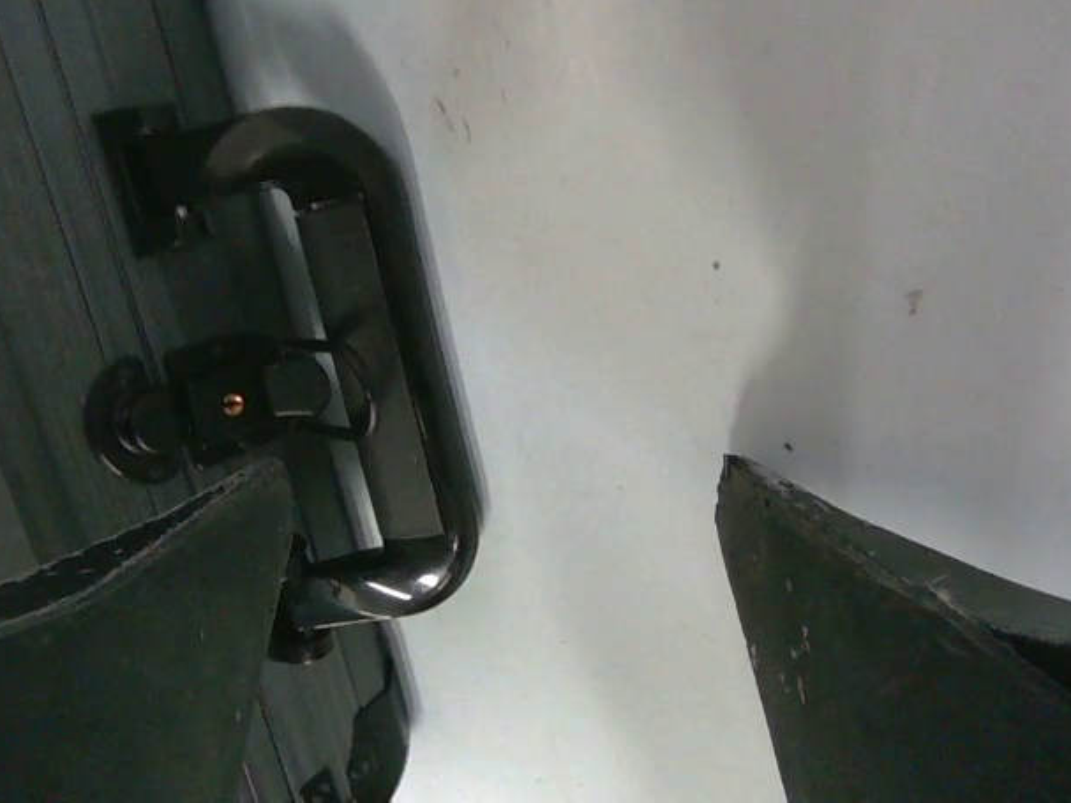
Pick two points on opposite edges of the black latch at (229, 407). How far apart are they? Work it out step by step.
Actual size ≈ 3.2 cm
Edge pixels: (214, 338), (239, 452)
Size in pixels = √((239 − 214)² + (452 − 338)²) = 117 px
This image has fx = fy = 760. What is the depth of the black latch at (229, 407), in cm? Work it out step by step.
Distance = focal length × actual size ÷ size in pixels = 760 × 3.2 ÷ 117 = 20.8 cm
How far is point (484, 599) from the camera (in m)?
0.22
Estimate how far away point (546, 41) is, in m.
0.15
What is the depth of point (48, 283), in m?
0.18
